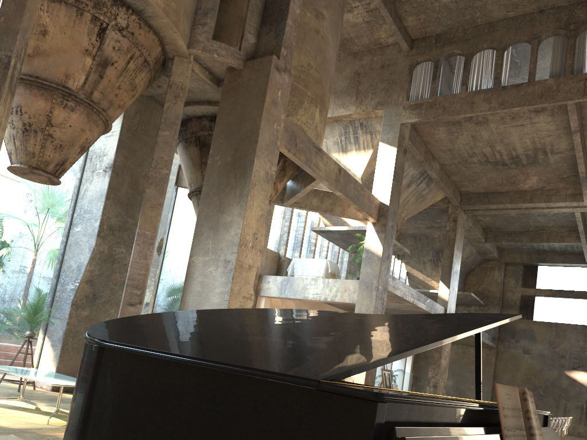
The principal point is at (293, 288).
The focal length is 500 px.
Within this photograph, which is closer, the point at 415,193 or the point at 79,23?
the point at 79,23

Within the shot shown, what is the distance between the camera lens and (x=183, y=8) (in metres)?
8.40

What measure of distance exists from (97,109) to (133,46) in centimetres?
118

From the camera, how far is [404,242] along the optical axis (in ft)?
88.9

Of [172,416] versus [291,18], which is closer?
[172,416]

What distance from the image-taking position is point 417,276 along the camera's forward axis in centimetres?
2805

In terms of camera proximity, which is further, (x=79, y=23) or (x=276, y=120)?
(x=276, y=120)

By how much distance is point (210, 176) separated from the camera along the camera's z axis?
897cm

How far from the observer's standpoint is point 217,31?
433 inches

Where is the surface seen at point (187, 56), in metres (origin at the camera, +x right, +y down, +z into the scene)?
(-1.89, -4.13, 8.98)

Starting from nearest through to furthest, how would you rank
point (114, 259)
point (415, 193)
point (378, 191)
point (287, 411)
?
point (287, 411) → point (114, 259) → point (378, 191) → point (415, 193)

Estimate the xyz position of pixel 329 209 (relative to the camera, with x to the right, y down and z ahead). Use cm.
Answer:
(104, -227, 1460)

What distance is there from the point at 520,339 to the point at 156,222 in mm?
24303

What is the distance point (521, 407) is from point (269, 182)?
788cm

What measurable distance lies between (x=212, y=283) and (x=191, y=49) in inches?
162

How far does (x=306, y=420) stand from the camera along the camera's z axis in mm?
852

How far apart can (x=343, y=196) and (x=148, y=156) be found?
4889 millimetres

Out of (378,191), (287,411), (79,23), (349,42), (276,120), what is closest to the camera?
(287,411)

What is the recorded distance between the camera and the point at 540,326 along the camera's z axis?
27.1 metres

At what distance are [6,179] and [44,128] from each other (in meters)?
17.2

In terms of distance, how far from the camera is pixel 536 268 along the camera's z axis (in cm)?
2784

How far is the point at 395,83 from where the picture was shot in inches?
607

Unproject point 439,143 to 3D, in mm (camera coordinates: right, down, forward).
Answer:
(4966, -4905, 17082)
